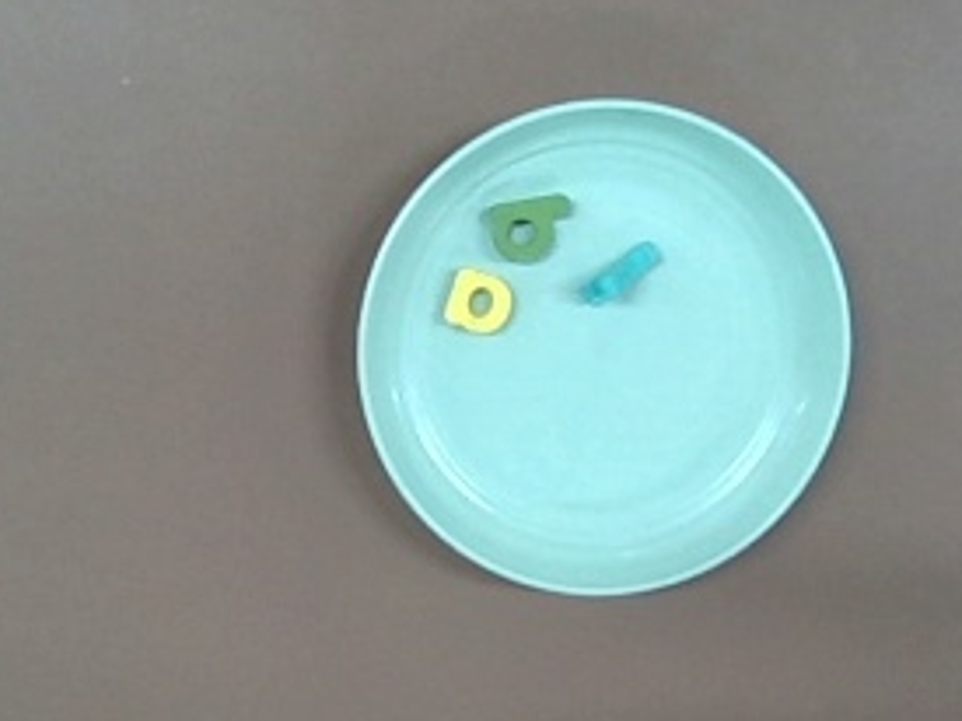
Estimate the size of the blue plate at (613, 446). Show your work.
True span ≈ 19.7 cm
Edge pixels: (603, 103), (603, 593)
Span in pixels = 593 − 103 = 490 px
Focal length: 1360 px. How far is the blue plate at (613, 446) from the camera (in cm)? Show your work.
Depth = focal length × true span ÷ span in pixels = 1360 × 19.7 ÷ 490 = 54.7 cm
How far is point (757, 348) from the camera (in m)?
0.561
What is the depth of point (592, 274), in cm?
55.5
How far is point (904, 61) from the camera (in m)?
0.544
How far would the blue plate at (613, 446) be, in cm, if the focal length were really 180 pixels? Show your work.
Depth = focal length × true span ÷ span in pixels = 180 × 19.7 ÷ 490 = 7.2 cm
